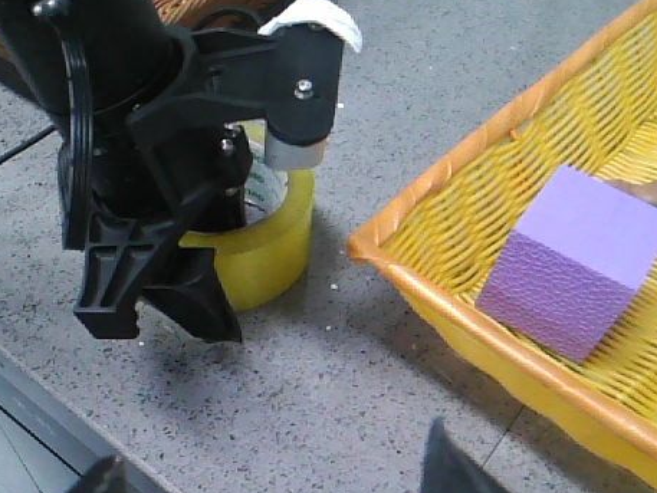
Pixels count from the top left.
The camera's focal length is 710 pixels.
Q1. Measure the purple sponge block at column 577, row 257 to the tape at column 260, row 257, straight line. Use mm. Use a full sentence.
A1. The 3D distance between the purple sponge block at column 577, row 257 and the tape at column 260, row 257 comes to 149 millimetres.

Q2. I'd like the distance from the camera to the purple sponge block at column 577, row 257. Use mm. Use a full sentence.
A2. The depth of the purple sponge block at column 577, row 257 is 317 millimetres.

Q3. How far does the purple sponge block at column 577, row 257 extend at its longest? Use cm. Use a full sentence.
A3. At its longest, the purple sponge block at column 577, row 257 measures roughly 8.1 centimetres.

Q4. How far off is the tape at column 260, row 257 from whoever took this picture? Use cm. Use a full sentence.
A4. The tape at column 260, row 257 is at a depth of 36.6 centimetres.

